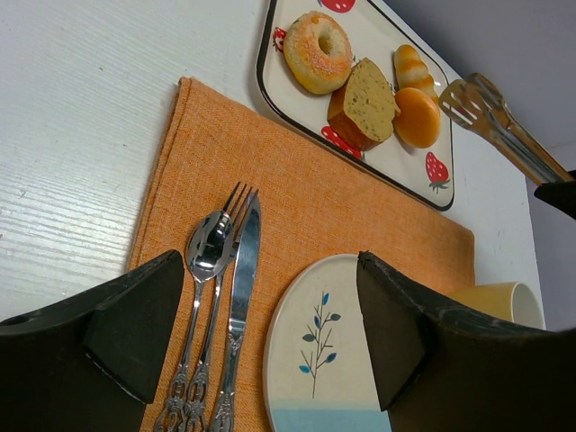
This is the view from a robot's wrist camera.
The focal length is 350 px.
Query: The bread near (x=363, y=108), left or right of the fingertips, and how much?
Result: Right: 3.9 inches
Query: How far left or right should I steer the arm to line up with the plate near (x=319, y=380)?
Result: Right: 1.5 inches
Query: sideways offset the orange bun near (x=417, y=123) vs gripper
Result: Right: 7.1 inches
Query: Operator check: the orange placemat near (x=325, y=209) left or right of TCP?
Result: Right
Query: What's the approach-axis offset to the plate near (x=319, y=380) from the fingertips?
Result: About 0.2 inches
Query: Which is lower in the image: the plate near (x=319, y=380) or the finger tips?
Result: The plate near (x=319, y=380)
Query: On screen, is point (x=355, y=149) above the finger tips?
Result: Yes
